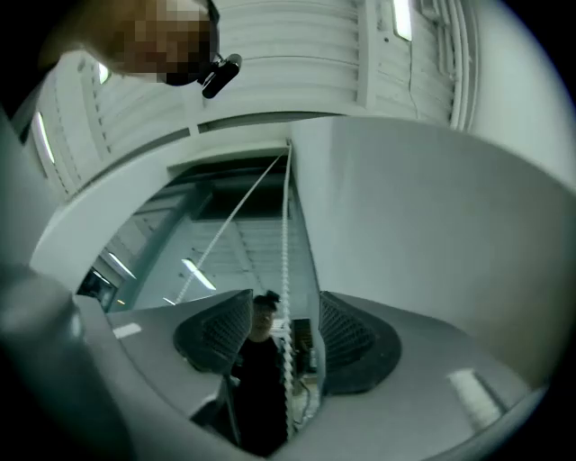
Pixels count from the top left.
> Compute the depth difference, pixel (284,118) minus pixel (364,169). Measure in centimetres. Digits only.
92.1
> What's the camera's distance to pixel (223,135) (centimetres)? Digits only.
92.2
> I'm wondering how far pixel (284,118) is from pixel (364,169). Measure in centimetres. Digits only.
130.5
